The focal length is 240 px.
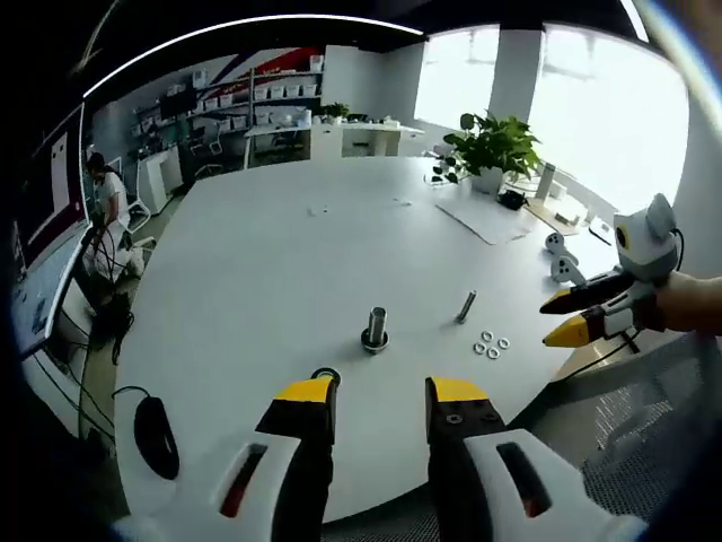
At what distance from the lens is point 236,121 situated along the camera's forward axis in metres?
3.495

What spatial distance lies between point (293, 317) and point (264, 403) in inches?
5.40

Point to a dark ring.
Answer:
(326,373)

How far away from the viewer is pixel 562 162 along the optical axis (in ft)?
5.613

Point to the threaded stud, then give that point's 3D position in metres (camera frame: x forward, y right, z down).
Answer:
[467,305], at (0.334, 0.133, 0.045)

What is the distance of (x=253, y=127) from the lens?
368.6 cm

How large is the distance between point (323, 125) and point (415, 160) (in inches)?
76.86

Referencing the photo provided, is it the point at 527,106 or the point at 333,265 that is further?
the point at 527,106

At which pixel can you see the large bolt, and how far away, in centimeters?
(375, 328), 27.9 centimeters

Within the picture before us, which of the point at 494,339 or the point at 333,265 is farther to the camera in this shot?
the point at 333,265

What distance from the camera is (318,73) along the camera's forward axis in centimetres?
352.4

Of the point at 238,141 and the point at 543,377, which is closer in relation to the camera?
the point at 543,377

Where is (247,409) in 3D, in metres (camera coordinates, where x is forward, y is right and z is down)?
(0.218, -0.153, 0.158)

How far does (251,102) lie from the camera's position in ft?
10.924

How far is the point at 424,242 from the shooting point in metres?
0.527

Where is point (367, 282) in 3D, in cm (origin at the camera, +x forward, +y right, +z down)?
(40.6, -1.7, 1.4)

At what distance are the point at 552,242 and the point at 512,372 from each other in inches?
19.27

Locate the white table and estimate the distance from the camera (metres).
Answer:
(282, 248), 0.458 metres

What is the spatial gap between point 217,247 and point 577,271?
2.771 feet

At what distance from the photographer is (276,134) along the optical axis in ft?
11.460

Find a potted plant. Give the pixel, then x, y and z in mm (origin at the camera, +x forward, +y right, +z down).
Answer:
[493,148], at (744, 444, -482)

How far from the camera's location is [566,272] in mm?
448
